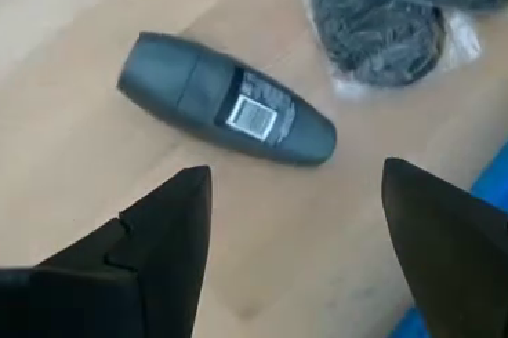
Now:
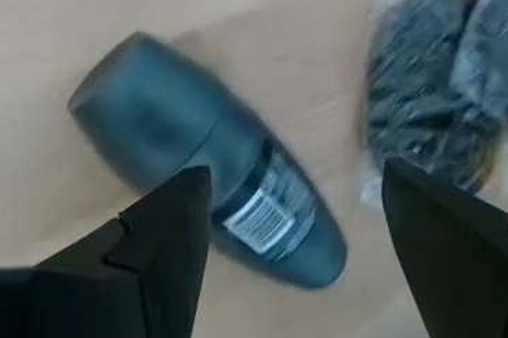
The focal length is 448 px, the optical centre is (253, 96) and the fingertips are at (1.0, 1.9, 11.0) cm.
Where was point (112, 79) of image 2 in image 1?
[134, 60]
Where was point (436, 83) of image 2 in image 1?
out of view
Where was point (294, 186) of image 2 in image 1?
[270, 90]
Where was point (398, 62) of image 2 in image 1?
out of view
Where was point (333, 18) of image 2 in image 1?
out of view
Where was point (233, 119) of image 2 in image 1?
[207, 58]
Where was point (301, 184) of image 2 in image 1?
[276, 88]
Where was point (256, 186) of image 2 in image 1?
[237, 94]
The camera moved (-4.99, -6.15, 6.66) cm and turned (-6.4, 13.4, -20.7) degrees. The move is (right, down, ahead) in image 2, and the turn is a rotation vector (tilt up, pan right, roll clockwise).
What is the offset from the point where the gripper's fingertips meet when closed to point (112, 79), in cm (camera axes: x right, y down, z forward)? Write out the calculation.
Same point in image 1: (134, 60)
Lens distortion: small
With the camera's turn undone = (134, 60) rotated by (6.4, -13.4, 20.7) degrees = (44, -61)
Parallax in y = -61 - 79 = -140 px
Pixels from centre = -61 - 96 = -157 px
Depth = (focal length * move down - pixels from centre * move ahead) / parallax = (448 * (-6.15) - (-157) * 6.66) / (-140) = (-2755.2 - (-1045.62)) / (-140) = -1709.58 / (-140) = 12.2 cm
Right of the camera = (x - centre x) * depth / focal length = (112 - 253) * 12.2 / 448 = -3.8 cm
Down from the camera = (y - centre y) * depth / focal length = (79 - 96) * 12.2 / 448 = -0.5 cm
From the fingertips = (right, down, depth) - fingertips = (-3.8, -0.5, 12.2) - (1.0, 1.9, 11.0) = (-4.8, -2.4, 1.2) cm
Is that point where the fingertips would close? no
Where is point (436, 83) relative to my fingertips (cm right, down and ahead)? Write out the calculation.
Same point in image 1: out of view, so can't triangulate
Depth by eye ~ 17.9 cm
Right of the camera = (x - centre x) * depth / focal length = (436 - 253) * 17.9 / 448 = 7.3 cm
Down from the camera = (y - centre y) * depth / focal length = (83 - 96) * 17.9 / 448 = -0.5 cm
From the fingertips = (right, down, depth) - fingertips = (7.3, -0.5, 17.9) - (1.0, 1.9, 11.0) = (6.3, -2.4, 6.9) cm
Is that point where the fingertips would close? no
